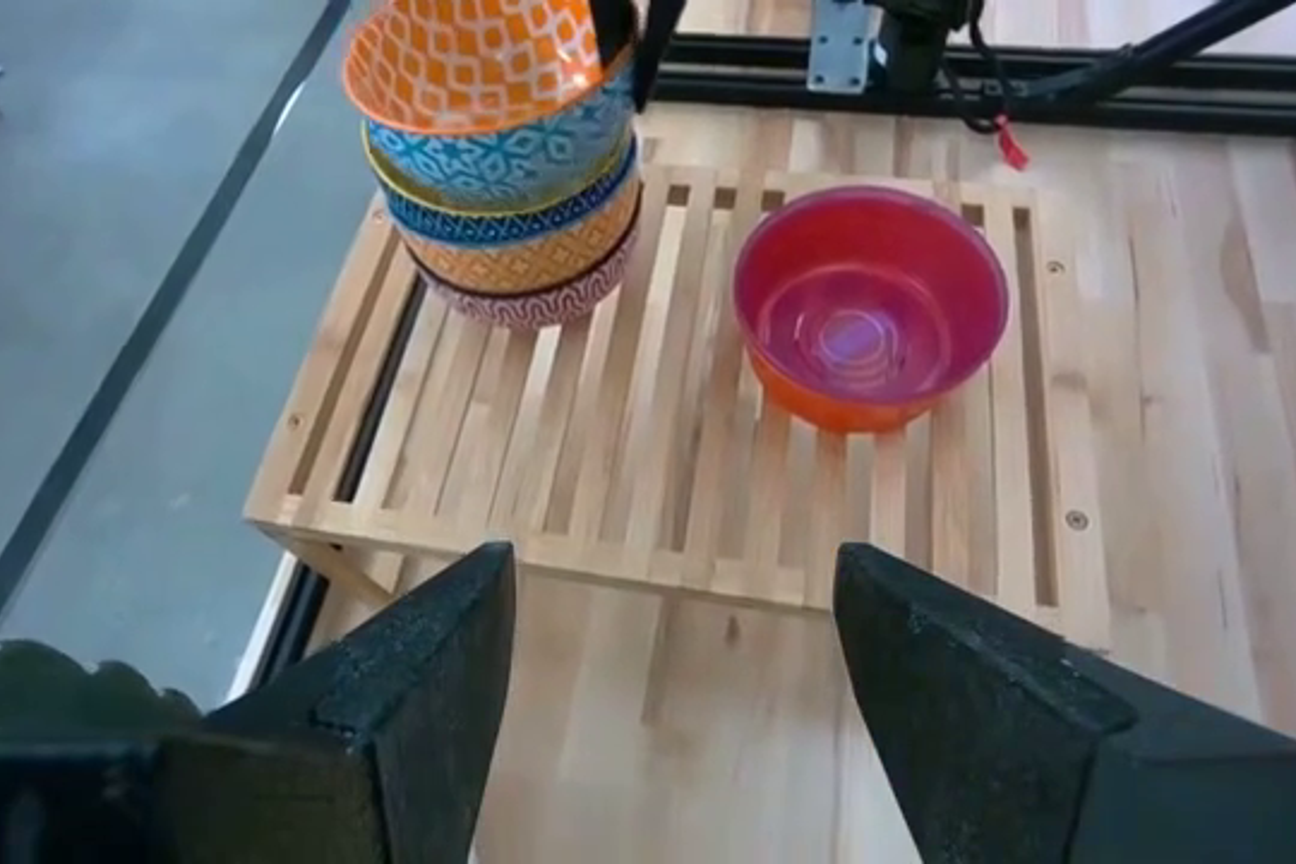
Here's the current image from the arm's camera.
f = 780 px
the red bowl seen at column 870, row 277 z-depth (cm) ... 39
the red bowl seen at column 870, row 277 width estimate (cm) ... 12
